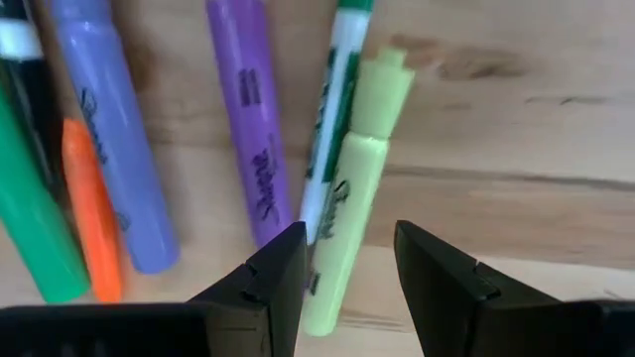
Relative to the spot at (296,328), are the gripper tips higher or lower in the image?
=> The gripper tips are higher in the image.
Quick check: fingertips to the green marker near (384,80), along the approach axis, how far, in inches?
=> I'd say 0.6 in.
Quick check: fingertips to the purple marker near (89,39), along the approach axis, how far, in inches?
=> I'd say 0.5 in.
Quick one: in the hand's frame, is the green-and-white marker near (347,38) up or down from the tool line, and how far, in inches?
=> It's 2.4 in up.
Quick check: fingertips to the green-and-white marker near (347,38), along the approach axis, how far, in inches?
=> I'd say 0.8 in.
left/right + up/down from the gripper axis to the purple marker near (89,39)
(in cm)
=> Move 8.4 cm left and 6.1 cm up.
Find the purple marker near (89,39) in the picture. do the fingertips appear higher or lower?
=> The fingertips are lower in the picture.
